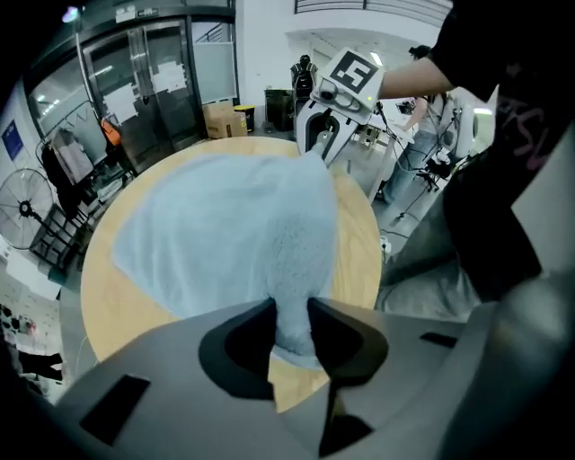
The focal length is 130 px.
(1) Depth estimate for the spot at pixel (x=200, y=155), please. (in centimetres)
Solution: It's roughly 29.2cm from the lens.
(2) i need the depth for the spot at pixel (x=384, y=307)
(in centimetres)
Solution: Maybe 34.7cm.
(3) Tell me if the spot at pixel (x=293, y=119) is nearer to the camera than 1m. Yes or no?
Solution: no
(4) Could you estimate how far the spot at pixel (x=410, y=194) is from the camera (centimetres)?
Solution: About 145.9cm.
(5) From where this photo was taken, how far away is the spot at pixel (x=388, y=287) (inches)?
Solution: Around 15.7in.
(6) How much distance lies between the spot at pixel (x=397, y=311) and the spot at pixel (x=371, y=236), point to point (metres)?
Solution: ~0.326m
